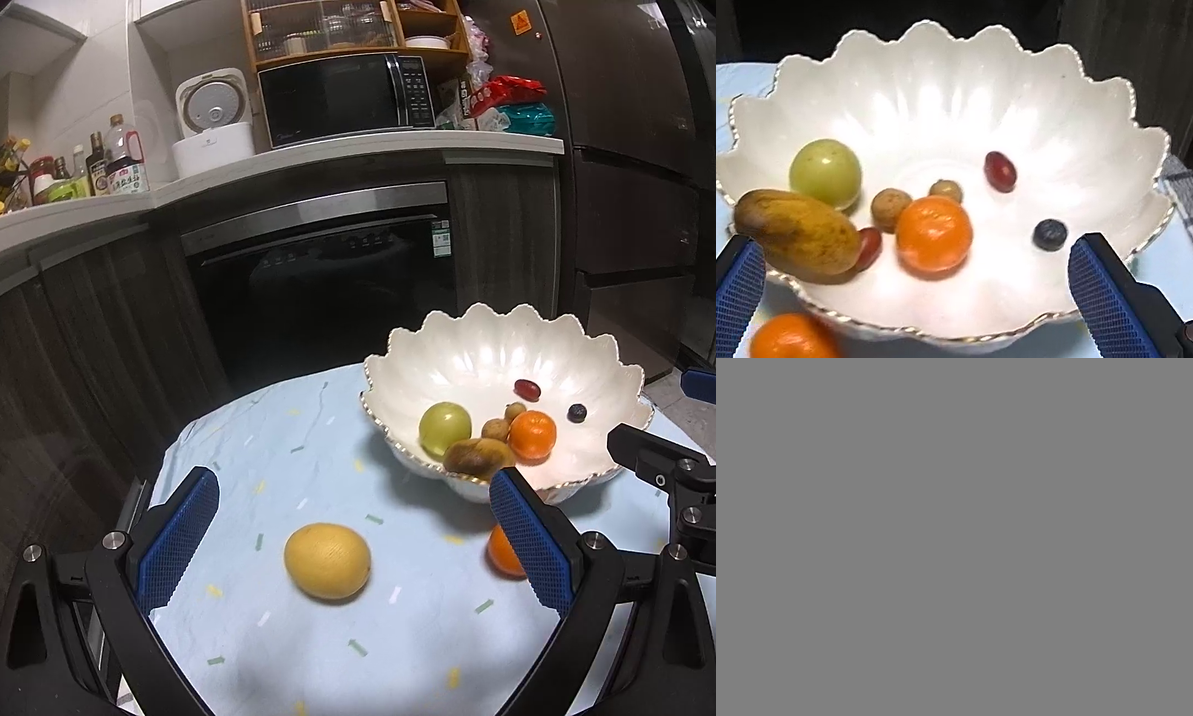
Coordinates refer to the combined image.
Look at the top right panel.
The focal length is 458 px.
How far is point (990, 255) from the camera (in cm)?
26.9
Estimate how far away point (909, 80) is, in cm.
38.4
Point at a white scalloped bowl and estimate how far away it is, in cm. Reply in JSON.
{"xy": [1058, 124], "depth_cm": 34.5}
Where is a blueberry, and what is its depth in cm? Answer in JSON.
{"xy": [1049, 233], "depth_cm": 26.7}
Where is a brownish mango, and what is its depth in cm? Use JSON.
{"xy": [797, 235], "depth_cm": 20.9}
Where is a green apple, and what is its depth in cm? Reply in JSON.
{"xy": [827, 172], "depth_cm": 27.4}
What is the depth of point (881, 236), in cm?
26.8
